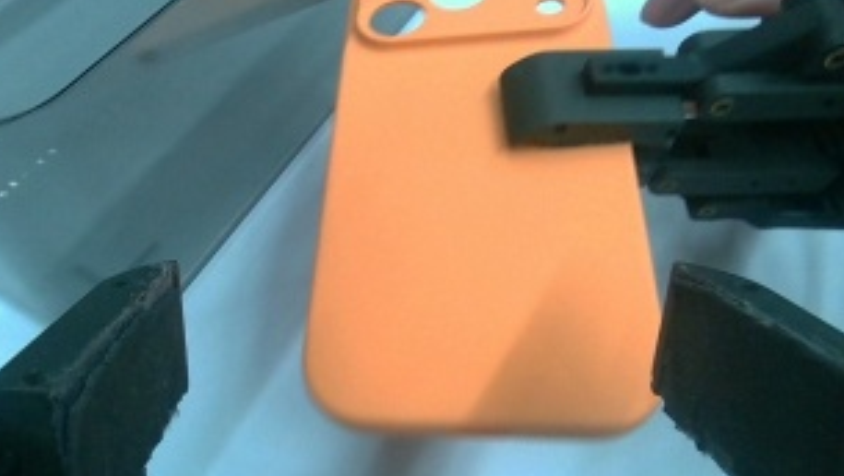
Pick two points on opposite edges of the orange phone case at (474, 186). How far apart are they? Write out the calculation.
True size ≈ 7.2 cm
Edge pixels: (327, 186), (637, 186)
Size in the image = 637 - 327 = 310 px
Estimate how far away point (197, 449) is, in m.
0.18
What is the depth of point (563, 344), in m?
0.12
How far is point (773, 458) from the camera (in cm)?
7.0
